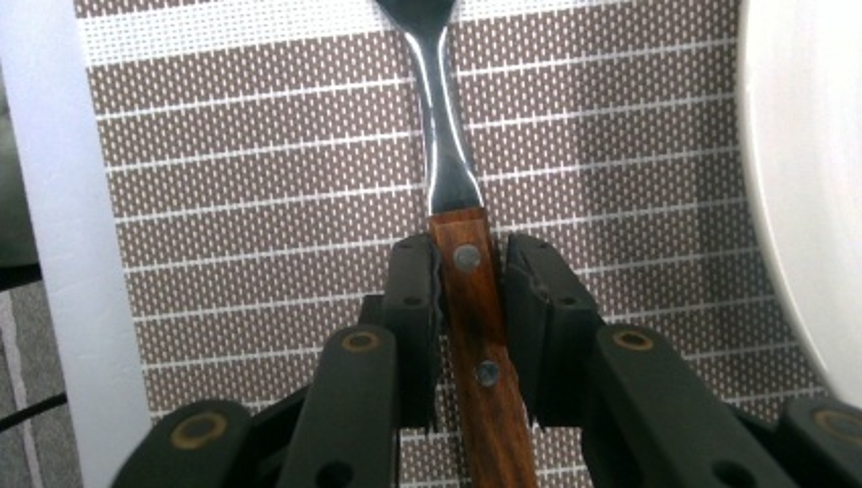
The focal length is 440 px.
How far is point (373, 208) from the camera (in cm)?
11.0
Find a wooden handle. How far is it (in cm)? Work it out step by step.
Location: (486, 379)
Opposite edges: (452, 356), (504, 346)
Apparent span = sqrt((504 - 452)^2 + (356 - 346)^2) = 53 px
True span: about 1.1 cm
Distance = focal length * true span / apparent span = 440 * 1.1 / 53 = 9.1 cm
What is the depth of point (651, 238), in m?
0.11
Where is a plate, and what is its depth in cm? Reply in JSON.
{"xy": [799, 43], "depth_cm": 7.5}
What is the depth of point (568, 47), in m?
0.11
